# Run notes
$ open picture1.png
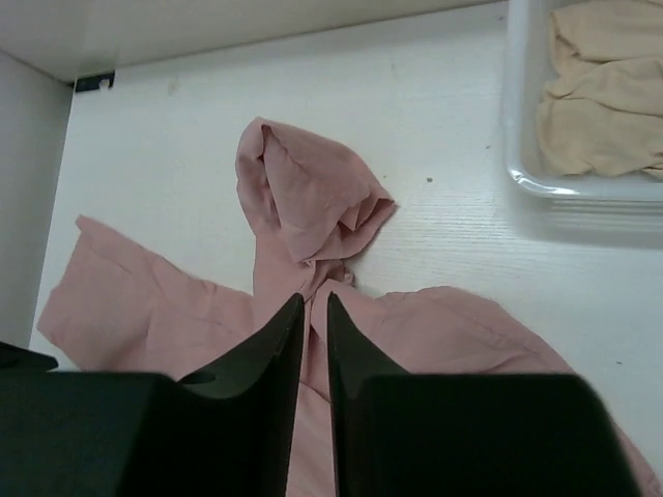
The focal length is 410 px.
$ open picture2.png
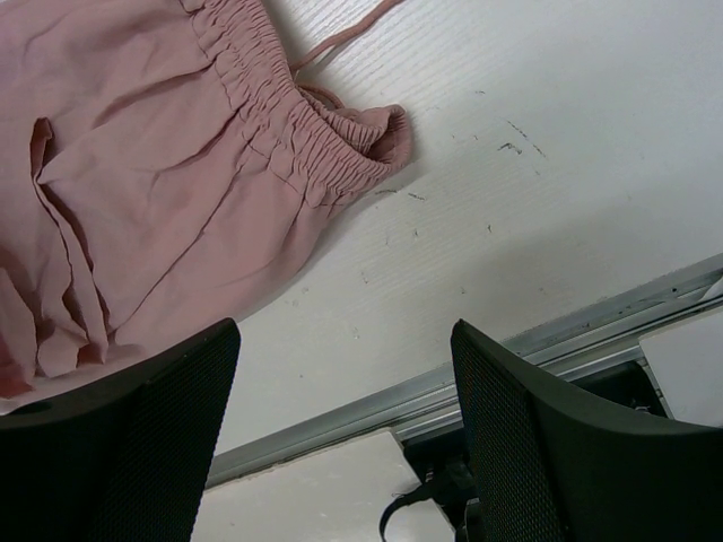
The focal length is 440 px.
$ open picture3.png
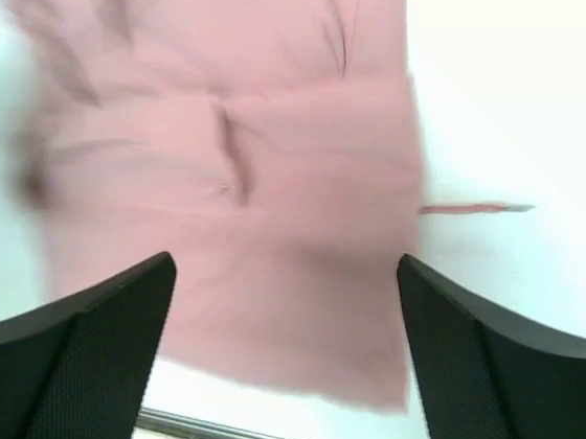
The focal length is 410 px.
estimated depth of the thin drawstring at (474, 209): 29.1 centimetres
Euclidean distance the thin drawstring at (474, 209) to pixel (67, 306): 26.9 centimetres
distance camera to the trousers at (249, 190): 31.5 centimetres
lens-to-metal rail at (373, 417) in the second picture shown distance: 39.1 centimetres
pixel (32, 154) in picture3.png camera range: 36.5 centimetres
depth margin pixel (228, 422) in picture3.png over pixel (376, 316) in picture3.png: 10.8 centimetres
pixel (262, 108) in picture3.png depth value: 29.1 centimetres
